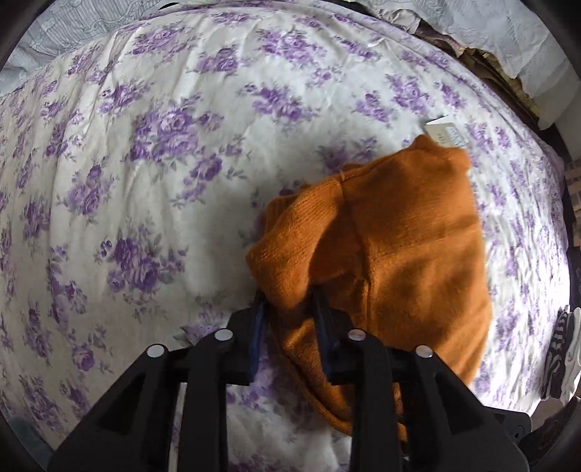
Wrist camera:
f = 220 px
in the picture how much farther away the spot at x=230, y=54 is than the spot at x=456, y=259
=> Roughly 4.8 cm
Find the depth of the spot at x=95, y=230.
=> Roughly 11.2 cm
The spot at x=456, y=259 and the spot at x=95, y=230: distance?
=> Roughly 23.5 cm
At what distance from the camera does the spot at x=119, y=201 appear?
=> Roughly 11.9 cm
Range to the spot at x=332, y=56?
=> Roughly 18.5 cm
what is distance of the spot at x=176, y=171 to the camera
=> Roughly 12.8 cm
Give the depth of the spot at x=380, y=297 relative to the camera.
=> Roughly 10.5 cm
